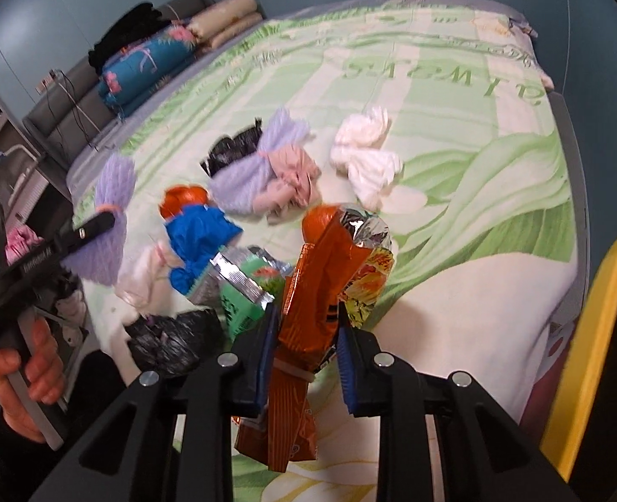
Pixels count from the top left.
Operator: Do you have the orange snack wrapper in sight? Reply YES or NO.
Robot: YES
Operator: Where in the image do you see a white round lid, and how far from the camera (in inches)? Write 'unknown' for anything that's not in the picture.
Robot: unknown
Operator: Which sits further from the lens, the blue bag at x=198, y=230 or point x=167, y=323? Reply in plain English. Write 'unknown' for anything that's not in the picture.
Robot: The blue bag at x=198, y=230 sits farther back.
